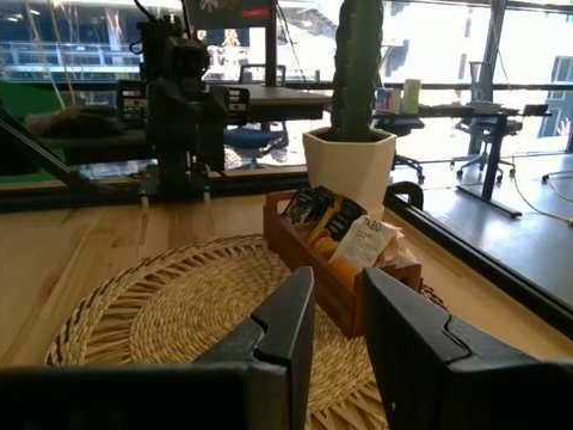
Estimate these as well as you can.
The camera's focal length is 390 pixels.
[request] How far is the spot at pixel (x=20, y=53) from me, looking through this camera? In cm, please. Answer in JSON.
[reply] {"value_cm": 316.3}
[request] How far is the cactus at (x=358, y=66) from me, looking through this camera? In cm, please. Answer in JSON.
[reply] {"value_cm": 55.9}
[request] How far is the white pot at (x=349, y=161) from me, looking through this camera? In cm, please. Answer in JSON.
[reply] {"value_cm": 55.8}
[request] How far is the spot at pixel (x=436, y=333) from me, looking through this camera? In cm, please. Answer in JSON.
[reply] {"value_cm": 6.8}
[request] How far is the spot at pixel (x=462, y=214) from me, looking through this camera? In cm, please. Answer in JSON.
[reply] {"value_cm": 284.8}
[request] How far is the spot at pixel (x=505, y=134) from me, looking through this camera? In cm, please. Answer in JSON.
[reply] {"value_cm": 295.9}
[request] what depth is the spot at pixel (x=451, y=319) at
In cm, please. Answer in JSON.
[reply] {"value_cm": 7.4}
